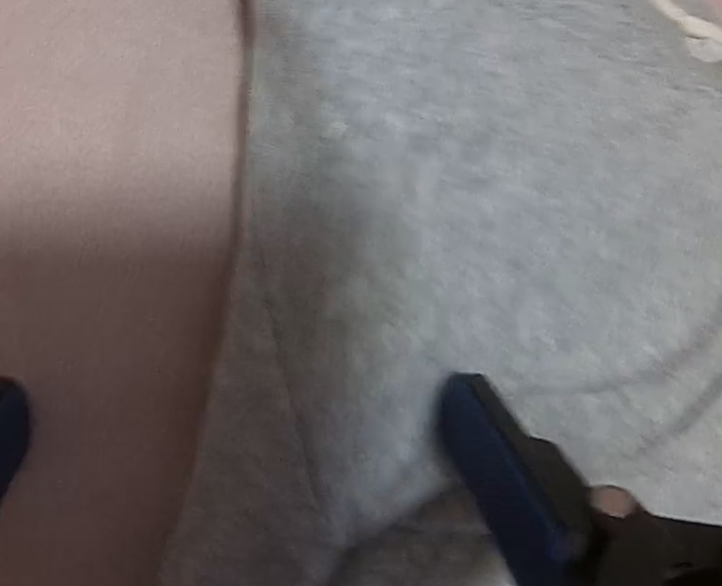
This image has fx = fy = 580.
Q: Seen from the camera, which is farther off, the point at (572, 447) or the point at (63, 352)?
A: The point at (572, 447).
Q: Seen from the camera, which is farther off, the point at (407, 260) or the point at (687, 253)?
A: The point at (687, 253).
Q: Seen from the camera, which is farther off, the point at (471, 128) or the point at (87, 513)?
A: The point at (471, 128).
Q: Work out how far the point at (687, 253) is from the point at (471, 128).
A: About 9.0 cm.
